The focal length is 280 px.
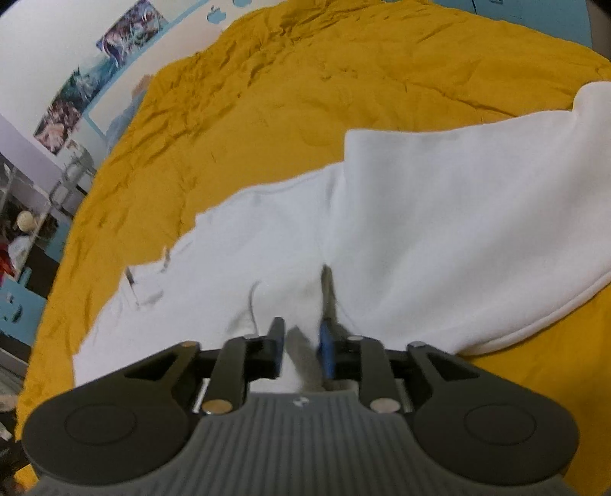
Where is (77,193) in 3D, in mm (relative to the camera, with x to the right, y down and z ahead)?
(-1421, -404, 1369)

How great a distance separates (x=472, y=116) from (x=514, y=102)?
5.3cm

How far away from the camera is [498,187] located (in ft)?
0.483

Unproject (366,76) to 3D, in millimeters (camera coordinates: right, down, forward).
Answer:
(90, -253, 335)

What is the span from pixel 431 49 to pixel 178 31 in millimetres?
1548

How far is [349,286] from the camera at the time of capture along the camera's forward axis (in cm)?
16.0

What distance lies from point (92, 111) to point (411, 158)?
2.028m

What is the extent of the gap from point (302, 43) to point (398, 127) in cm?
68.8

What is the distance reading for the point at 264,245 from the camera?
223 millimetres

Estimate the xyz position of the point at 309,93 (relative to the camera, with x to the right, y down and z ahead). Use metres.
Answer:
(0.013, -0.252, 0.389)

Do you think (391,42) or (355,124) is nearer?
(355,124)

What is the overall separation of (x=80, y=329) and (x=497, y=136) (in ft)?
2.333

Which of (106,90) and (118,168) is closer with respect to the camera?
(118,168)

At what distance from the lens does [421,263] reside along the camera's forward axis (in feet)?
0.482

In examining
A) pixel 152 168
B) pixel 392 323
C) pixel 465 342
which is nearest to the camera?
pixel 465 342

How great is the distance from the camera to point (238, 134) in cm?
45.2

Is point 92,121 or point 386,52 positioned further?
point 92,121

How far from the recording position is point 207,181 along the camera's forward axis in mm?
413

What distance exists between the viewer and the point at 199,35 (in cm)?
116.4

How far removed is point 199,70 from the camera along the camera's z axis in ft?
3.141

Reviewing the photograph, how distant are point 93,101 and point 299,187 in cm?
192.5

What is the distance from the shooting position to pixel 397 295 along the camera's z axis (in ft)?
0.477

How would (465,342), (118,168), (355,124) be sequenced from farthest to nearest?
1. (118,168)
2. (355,124)
3. (465,342)
